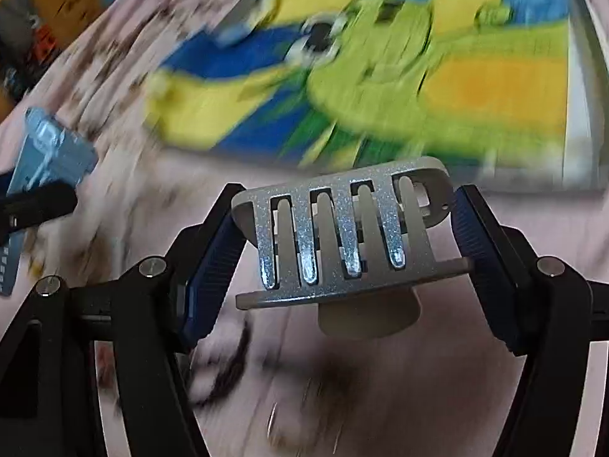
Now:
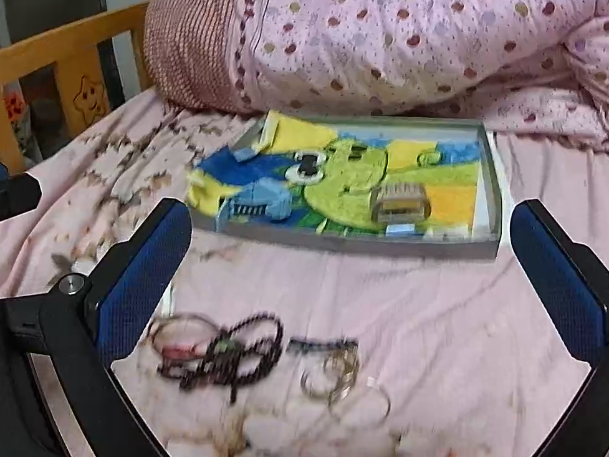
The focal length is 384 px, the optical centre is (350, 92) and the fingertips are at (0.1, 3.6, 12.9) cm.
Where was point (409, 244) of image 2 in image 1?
[461, 172]
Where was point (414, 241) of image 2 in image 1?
[470, 169]
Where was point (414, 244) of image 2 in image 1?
[471, 174]
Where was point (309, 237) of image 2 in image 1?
[304, 159]
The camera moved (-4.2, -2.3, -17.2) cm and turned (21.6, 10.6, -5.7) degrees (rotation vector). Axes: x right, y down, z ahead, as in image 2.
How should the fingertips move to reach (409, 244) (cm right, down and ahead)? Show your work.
Same point in image 1: (461, 172)
Lens distortion: small
Corrected for the turn = (461, 172) rotated by (-21.6, -10.6, 5.7) degrees = (381, 348)
Disparity in y = 348 - 244 = 104 px
Pixels from centre = 348 - 92 = 256 px
Depth = (focal length * move down - pixels from centre * move ahead) / disparity = (384 * (-2.3) - 256 * (-17.2)) / 104 = (-883.2 - (-4403.2)) / 104 = 3520 / 104 = 33.8 cm
Right of the camera: about 5.5 cm
Down from the camera: about 14.2 cm
From the fingertips = (right, down, depth) - fingertips = (5.5, 14.2, 33.8) - (0.1, 3.6, 12.9) = (5.4, 10.6, 20.9) cm
If I closed now, would that point be between the fingertips? no
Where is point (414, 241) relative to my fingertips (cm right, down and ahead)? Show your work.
Same point in image 1: (470, 169)
Lens distortion: small
Corrected for the turn = (470, 169) rotated by (-21.6, -10.6, 5.7) degrees = (391, 344)
Disparity in y = 344 - 241 = 103 px
Pixels from centre = 344 - 92 = 252 px
Depth = (focal length * move down - pixels from centre * move ahead) / disparity = (384 * (-2.3) - 252 * (-17.2)) / 103 = (-883.2 - (-4334.4)) / 103 = 3451.2 / 103 = 33.5 cm
Right of the camera: about 5.9 cm
Down from the camera: about 13.9 cm
From the fingertips = (right, down, depth) - fingertips = (5.9, 13.9, 33.5) - (0.1, 3.6, 12.9) = (5.8, 10.3, 20.6) cm
If I closed now, would that point be between the fingertips? no
